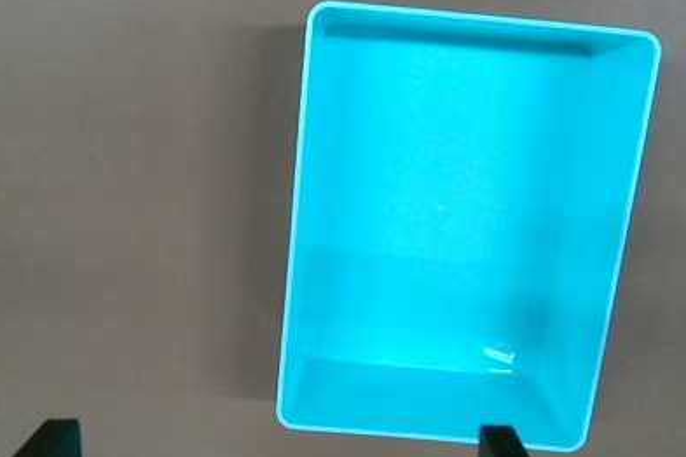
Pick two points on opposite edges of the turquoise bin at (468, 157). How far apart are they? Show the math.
True size ≈ 24.3 cm
Edge pixels: (294, 213), (623, 240)
Size in the image = √((623 - 294)² + (240 - 213)²) = 330 px
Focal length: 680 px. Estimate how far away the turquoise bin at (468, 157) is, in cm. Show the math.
Distance from the camera = focal length × true size / size in the image = 680 × 24.3 / 330 = 50.1 cm
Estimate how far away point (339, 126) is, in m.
0.54
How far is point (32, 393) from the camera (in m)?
0.59
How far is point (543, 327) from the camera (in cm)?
56.6
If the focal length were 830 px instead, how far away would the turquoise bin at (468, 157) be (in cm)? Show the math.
Distance from the camera = focal length × true size / size in the image = 830 × 24.3 / 330 = 61.1 cm
